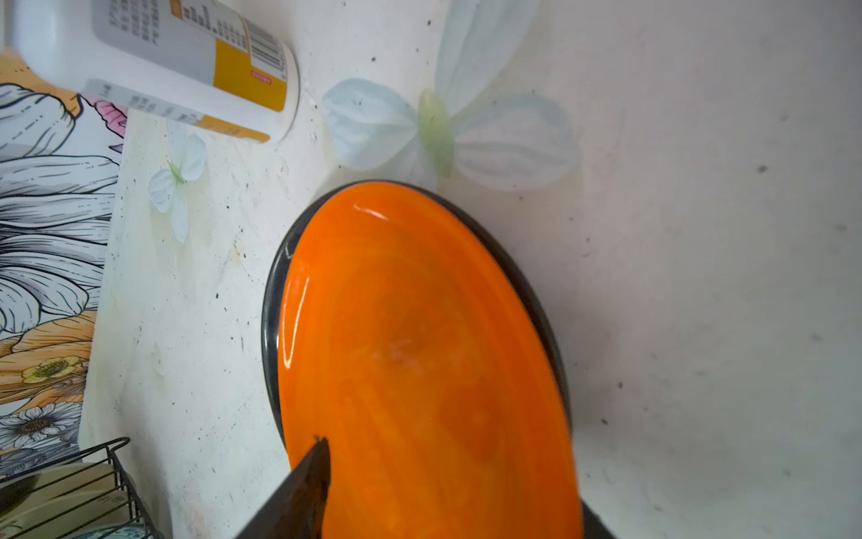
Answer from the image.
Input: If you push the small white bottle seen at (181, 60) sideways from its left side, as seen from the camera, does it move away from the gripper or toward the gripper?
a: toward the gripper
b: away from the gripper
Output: a
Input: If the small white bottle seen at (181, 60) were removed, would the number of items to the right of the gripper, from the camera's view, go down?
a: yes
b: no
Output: b
